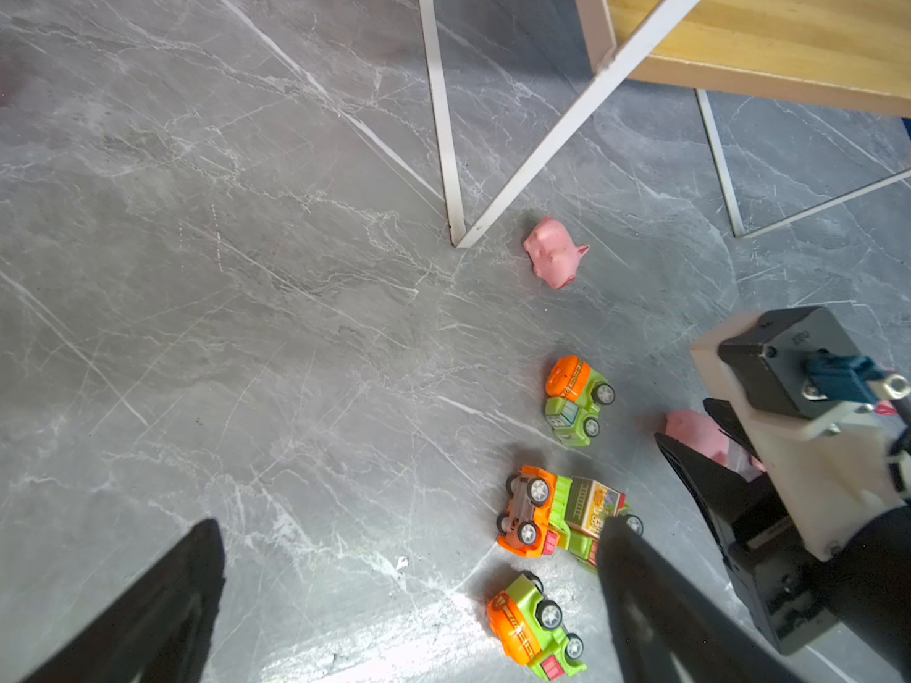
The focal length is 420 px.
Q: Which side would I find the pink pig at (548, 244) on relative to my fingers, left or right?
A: right
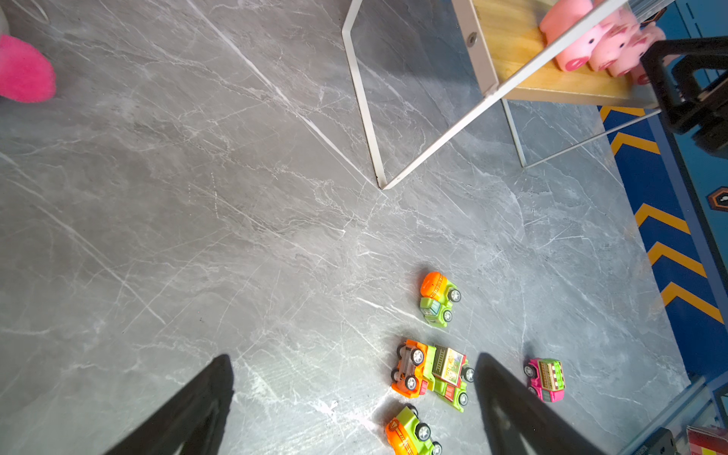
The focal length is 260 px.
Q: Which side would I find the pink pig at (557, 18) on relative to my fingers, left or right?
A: right
